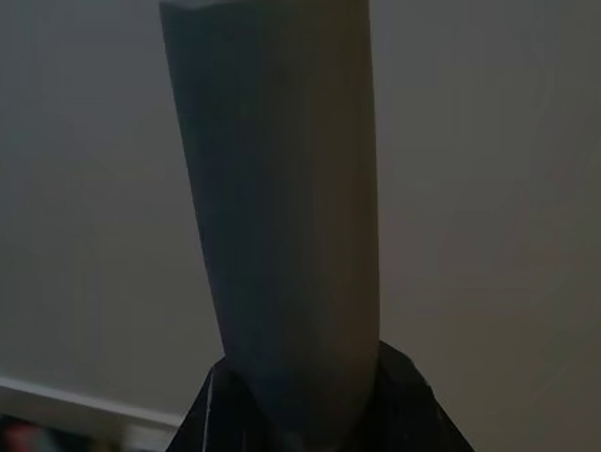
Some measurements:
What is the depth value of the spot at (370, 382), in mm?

81 millimetres

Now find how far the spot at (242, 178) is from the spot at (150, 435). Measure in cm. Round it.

78 centimetres

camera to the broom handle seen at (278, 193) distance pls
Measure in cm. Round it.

6 centimetres

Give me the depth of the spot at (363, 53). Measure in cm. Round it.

6 centimetres

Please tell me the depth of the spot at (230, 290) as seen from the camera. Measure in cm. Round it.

7 centimetres

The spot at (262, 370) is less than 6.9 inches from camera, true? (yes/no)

Yes

